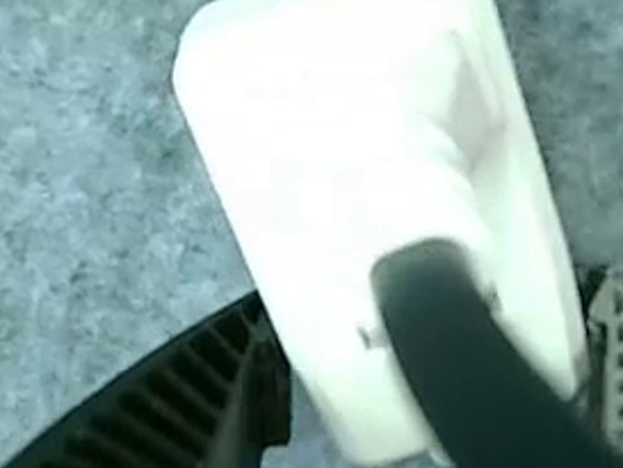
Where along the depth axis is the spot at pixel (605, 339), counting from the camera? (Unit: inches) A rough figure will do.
approximately 4 in
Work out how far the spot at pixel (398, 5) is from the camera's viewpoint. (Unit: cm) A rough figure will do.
approximately 10 cm
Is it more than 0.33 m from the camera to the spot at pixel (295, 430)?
no
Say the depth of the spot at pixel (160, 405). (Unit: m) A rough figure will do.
approximately 0.10 m
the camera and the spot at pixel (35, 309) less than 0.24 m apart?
yes
